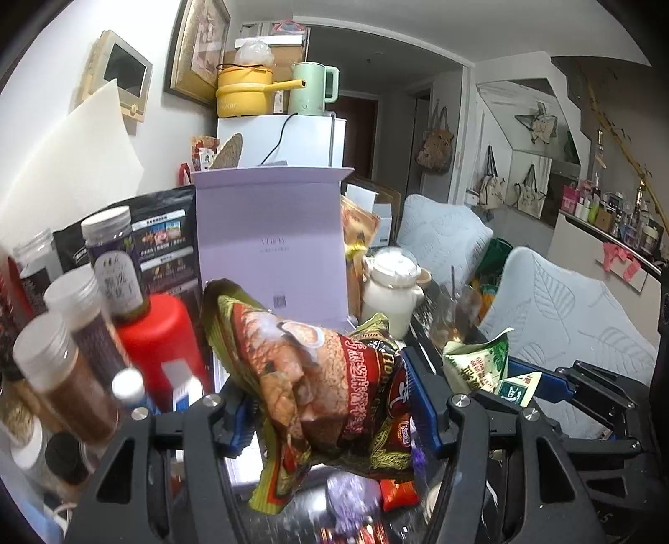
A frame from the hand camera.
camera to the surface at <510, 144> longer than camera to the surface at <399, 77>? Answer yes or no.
No.
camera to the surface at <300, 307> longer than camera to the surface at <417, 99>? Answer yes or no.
No.
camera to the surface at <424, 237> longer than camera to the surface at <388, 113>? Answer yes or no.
No.
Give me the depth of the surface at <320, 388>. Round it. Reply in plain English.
The z-distance from the camera to the surface at <320, 388> is 7 centimetres.
